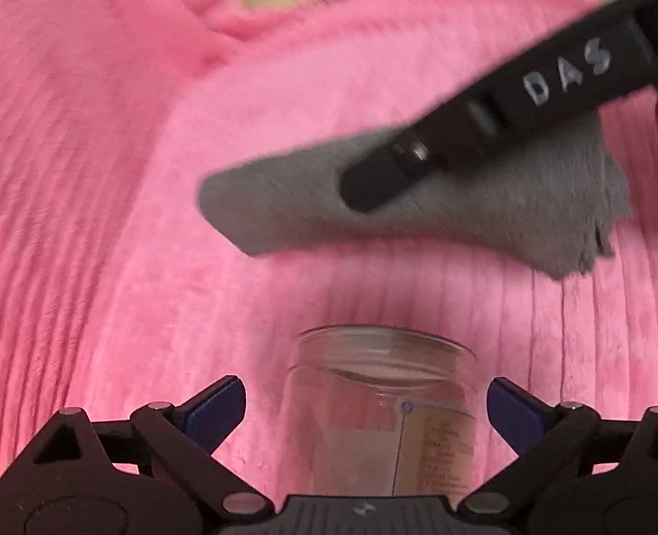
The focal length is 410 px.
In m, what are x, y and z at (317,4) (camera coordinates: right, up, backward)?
(-0.022, 0.318, -0.428)

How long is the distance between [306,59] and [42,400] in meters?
0.411

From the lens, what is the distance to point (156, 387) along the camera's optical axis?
0.264 meters

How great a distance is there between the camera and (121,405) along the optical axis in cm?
26.9

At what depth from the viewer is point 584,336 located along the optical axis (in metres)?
0.176

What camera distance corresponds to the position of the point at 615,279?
181 millimetres

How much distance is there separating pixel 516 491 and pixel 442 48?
0.367 metres

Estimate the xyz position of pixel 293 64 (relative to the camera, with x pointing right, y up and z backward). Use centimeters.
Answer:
(-4.2, 21.4, -40.0)

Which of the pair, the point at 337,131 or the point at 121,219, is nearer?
the point at 337,131

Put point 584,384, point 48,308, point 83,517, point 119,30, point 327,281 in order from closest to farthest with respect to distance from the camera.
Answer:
point 83,517
point 584,384
point 327,281
point 48,308
point 119,30

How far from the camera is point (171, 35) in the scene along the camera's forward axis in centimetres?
43.6

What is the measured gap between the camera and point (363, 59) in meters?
0.362

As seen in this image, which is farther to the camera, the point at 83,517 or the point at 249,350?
the point at 249,350

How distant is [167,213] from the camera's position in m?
0.352

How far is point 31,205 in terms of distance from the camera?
0.963 feet

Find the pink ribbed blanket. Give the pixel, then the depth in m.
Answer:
(89, 201), 0.357 m

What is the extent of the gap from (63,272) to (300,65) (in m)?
0.305

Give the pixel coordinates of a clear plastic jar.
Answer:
(382, 412)

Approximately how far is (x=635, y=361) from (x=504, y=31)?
30.9 centimetres
